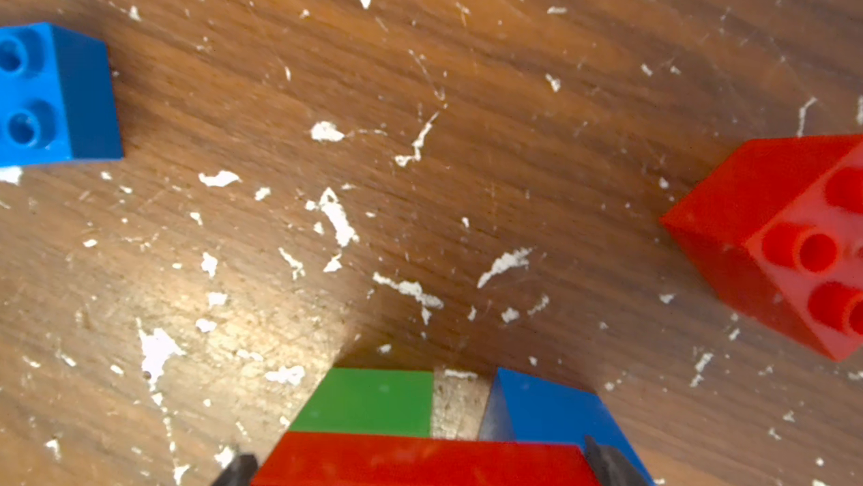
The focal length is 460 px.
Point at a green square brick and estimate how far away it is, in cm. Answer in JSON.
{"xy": [382, 403], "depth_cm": 11.6}
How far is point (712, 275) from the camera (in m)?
0.121
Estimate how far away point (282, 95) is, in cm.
12.9
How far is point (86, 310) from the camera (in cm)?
14.0
